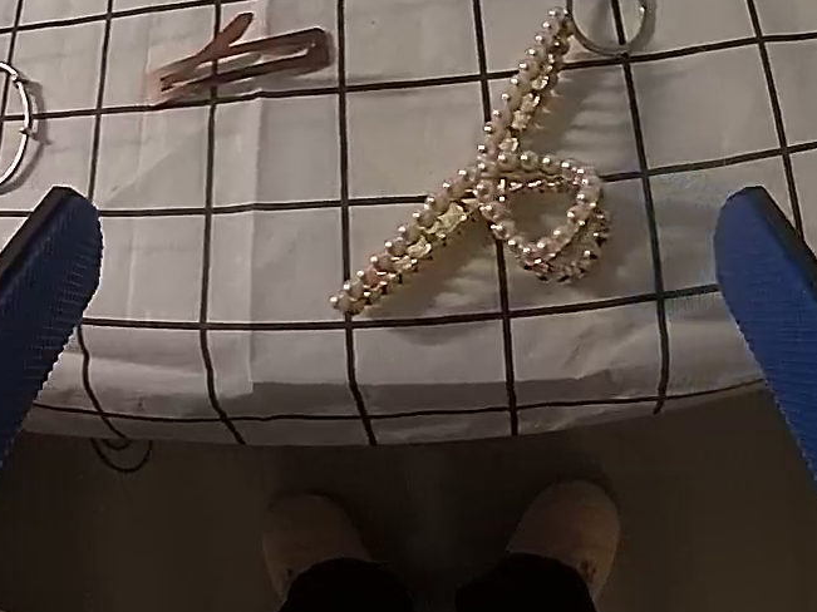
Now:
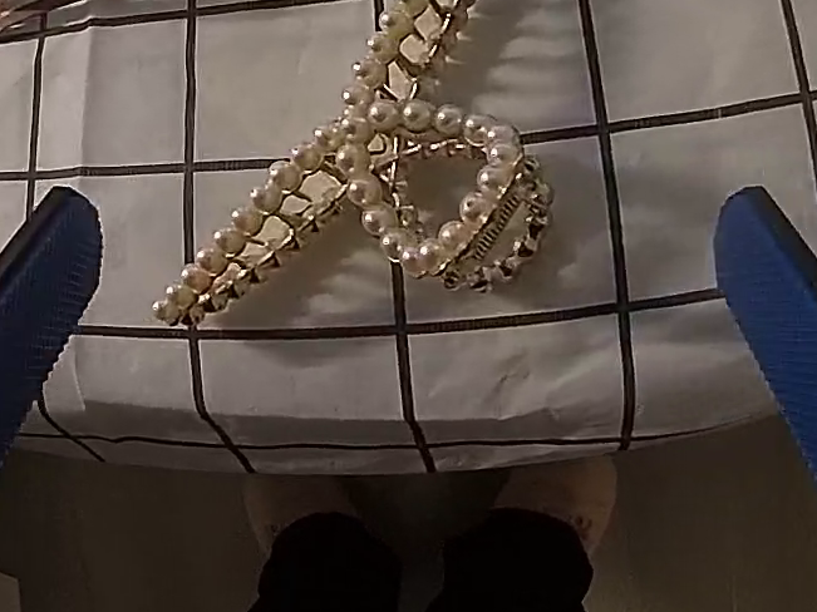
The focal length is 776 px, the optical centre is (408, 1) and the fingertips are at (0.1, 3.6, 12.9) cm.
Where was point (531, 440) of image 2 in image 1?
[591, 400]
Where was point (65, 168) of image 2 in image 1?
[239, 205]
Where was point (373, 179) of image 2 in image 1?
[502, 203]
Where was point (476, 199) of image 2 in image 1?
[565, 219]
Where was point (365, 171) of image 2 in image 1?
[497, 197]
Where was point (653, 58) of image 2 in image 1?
[679, 125]
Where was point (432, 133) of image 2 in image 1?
[538, 173]
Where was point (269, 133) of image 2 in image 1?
[407, 178]
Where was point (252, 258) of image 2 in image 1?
[402, 265]
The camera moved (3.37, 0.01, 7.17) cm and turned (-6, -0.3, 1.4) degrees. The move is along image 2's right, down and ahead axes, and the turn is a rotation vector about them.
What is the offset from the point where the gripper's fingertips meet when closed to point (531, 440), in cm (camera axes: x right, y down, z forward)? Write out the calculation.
Match in image 1: (591, 400)
Lens distortion: large, but it mostly cancels out here
Without the rotation = (591, 400) rotated by (6, 0.3, -1.4) degrees = (595, 298)
Disparity in y = 298 - 440 = -142 px
Pixels from centre = 298 - 1 = 297 px
Depth = (focal length × move down - pixels from centre × move ahead) / disparity = (776 × 0.01 - 297 × 7.17) / (-142) = (7.76 - 2129.49) / (-142) = -2121.73 / (-142) = 14.9 cm
Right of the camera ≈ 2.7 cm
Down from the camera ≈ 9.7 cm
From the fingertips = (right, down, depth) - fingertips = (2.7, 9.7, 14.9) - (0.1, 3.6, 12.9) = (2.6, 6.1, 2.0) cm
Between the fingers? no
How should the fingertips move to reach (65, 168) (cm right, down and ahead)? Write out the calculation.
Match in image 1: (239, 205)
Lens distortion: too large to triangulate
Depth by eye ≈ 18.0 cm
Right of the camera ≈ -8.7 cm
Down from the camera ≈ 4.2 cm
From the fingertips = (right, down, depth) - fingertips = (-8.7, 4.2, 18.0) - (0.1, 3.6, 12.9) = (-8.8, 0.6, 5.1) cm
Between the fingers? no
